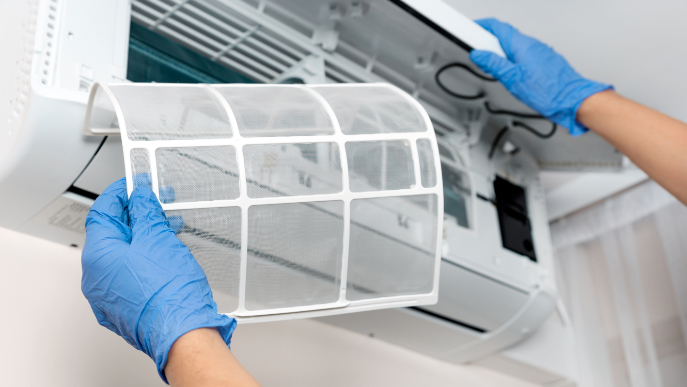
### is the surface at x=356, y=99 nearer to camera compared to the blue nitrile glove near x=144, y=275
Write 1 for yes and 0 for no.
0

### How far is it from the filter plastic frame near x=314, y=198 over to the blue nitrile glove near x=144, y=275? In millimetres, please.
Approx. 163 mm

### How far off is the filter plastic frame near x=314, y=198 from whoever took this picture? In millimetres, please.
Approx. 703 mm

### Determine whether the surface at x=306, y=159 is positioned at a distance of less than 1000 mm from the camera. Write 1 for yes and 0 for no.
1

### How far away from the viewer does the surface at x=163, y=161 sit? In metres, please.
Approx. 0.657 m

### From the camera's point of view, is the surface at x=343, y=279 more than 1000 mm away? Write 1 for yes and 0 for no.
0

